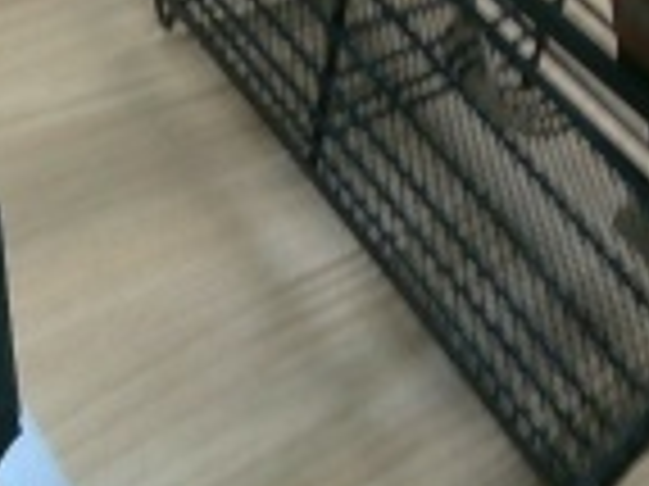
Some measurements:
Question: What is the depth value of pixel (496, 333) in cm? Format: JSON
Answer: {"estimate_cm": 25.1}

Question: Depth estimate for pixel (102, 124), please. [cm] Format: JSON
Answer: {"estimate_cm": 29.0}

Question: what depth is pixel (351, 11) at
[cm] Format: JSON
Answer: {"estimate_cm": 32.9}

